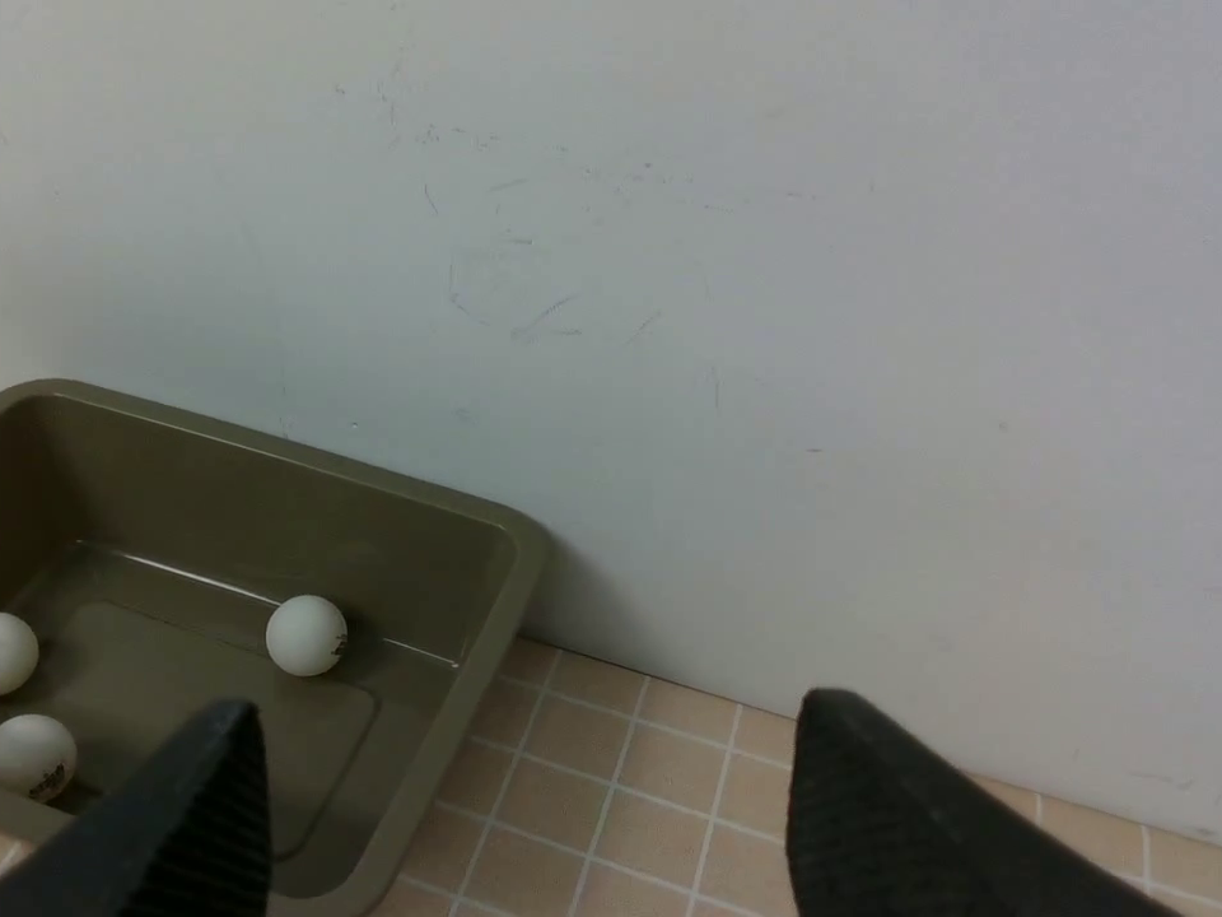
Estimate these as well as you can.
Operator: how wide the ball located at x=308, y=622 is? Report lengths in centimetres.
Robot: 4.0 cm
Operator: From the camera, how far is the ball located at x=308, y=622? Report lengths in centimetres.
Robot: 56.7 cm
